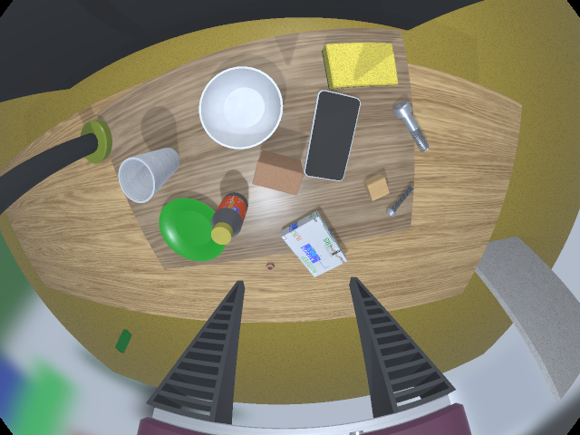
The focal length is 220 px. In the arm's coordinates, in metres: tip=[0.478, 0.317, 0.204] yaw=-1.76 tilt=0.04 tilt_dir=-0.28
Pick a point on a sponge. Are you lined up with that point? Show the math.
Sponge: pixel (360, 64)
Going straight down, the gripper lands at: (291, 184)
Error right in the picture ≈ 0.099 m
Error up in the picture ≈ 0.167 m
Picture right, in the arm's axes = (cos(yaw), sin(yaw)) = (cos(-1.76), sin(-1.76)) = (-0.188, -0.982)
Picture up, in the arm's axes = (-sin(yaw), cos(yaw)) = (0.982, -0.188)
Move = error right * picture right + error up * picture up = 0.099 * (-0.188, -0.982) + 0.167 * (0.982, -0.188) = (0.145, -0.129) m
Goal = tip + move = (0.478, 0.317) + (0.145, -0.129) = (0.623, 0.188) m
Length of the move = sqrt(0.145^2 + (-0.129)^2) = 0.194 m
Lined up (within 0.02 m)? 0.194 >= 0.02, so no
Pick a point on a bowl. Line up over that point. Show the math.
Bowl: pixel (240, 107)
Going straight down, the gripper lands at: (291, 184)
Error right in the picture ≈ -0.073 m
Error up in the picture ≈ 0.104 m
Picture right, in the arm's axes = (cos(yaw), sin(yaw)) = (cos(-1.76), sin(-1.76)) = (-0.188, -0.982)
Picture up, in the arm's axes = (-sin(yaw), cos(yaw)) = (0.982, -0.188)
Move = error right * picture right + error up * picture up = -0.073 * (-0.188, -0.982) + 0.104 * (0.982, -0.188) = (0.116, 0.052) m
Goal = tip + move = (0.478, 0.317) + (0.116, 0.052) = (0.594, 0.369) m
Length of the move = sqrt(0.116^2 + 0.052^2) = 0.127 m
Already lined up (within 0.02 m)? 0.127 >= 0.02, so no
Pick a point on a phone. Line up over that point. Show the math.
Phone: pixel (332, 135)
Going straight down, the gripper lands at: (291, 184)
Error right in the picture ≈ 0.067 m
Error up in the picture ≈ 0.057 m
Picture right, in the arm's axes = (cos(yaw), sin(yaw)) = (cos(-1.76), sin(-1.76)) = (-0.188, -0.982)
Picture up, in the arm's axes = (-sin(yaw), cos(yaw)) = (0.982, -0.188)
Move = error right * picture right + error up * picture up = 0.067 * (-0.188, -0.982) + 0.057 * (0.982, -0.188) = (0.043, -0.077) m
Goal = tip + move = (0.478, 0.317) + (0.043, -0.077) = (0.521, 0.240) m
Length of the move = sqrt(0.043^2 + (-0.077)^2) = 0.088 m
Already lined up (within 0.02 m)? 0.088 >= 0.02, so no
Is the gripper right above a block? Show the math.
Block: pixel (376, 187)
Going straight down, the gripper lands at: (291, 184)
Error right in the picture ≈ 0.146 m
Error up in the picture ≈ -0.026 m
Picture right, in the arm's axes = (cos(yaw), sin(yaw)) = (cos(-1.76), sin(-1.76)) = (-0.188, -0.982)
Picture up, in the arm's axes = (-sin(yaw), cos(yaw)) = (0.982, -0.188)
Move = error right * picture right + error up * picture up = 0.146 * (-0.188, -0.982) + (-0.026) * (0.982, -0.188) = (-0.053, -0.138) m
Goal = tip + move = (0.478, 0.317) + (-0.053, -0.138) = (0.425, 0.179) m
Length of the move = sqrt((-0.053)^2 + (-0.138)^2) = 0.148 m
Lined up (within 0.02 m)? 0.148 >= 0.02, so no
